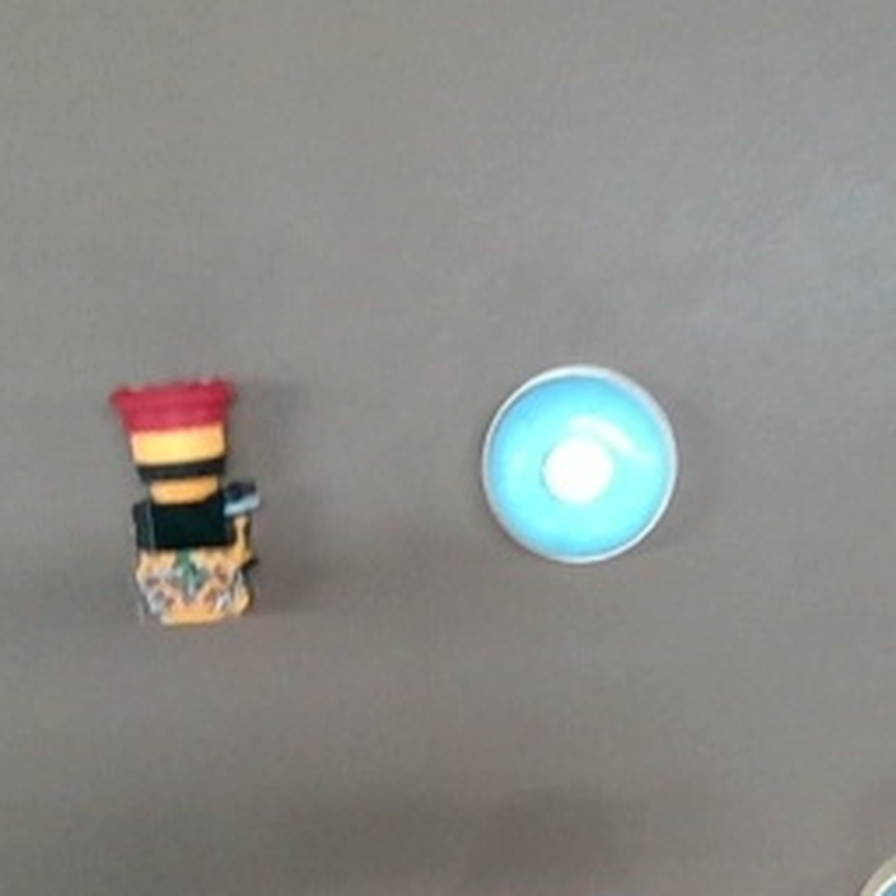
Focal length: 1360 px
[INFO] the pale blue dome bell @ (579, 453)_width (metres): 0.062
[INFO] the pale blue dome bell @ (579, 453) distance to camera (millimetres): 422
